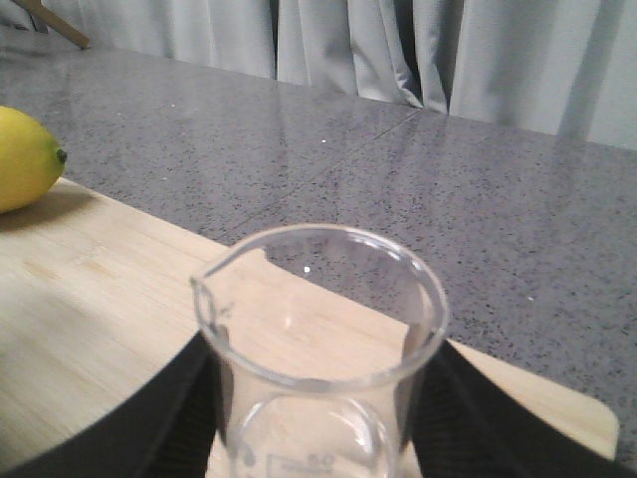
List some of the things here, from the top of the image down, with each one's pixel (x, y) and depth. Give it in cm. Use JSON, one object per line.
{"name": "white curtain", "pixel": [562, 67], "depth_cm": 44.9}
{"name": "yellow lemon", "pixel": [32, 159], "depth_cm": 26.5}
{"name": "wooden cutting board", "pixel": [96, 295], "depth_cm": 22.7}

